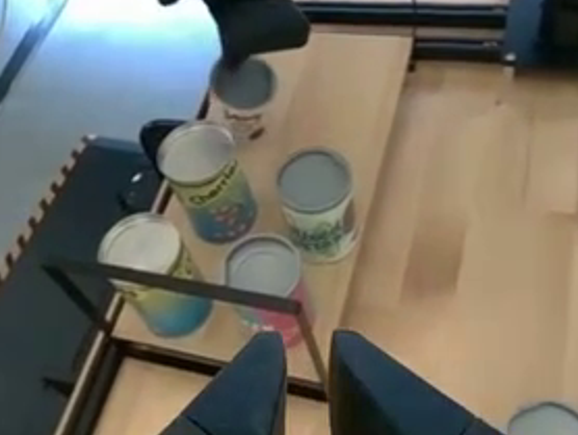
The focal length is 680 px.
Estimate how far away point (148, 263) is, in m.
0.527
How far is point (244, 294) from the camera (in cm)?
44.6
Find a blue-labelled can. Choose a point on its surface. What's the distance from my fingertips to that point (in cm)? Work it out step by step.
Where the fingertips would meet: pixel (301, 360), depth ≈ 11.0 cm
Blue-labelled can: pixel (198, 150), depth ≈ 57.8 cm
Forward = object depth - fingertip depth = 57.8 - 11.0 = 46.8 cm
Right of the fingertips ≈ -4.5 cm
Down from the fingertips ≈ -9.7 cm
Distance = √(forward² + right² + down²) = √(46.8² + (-4.5)² + (-9.7)²) = 48.0 cm
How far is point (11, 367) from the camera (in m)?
1.645
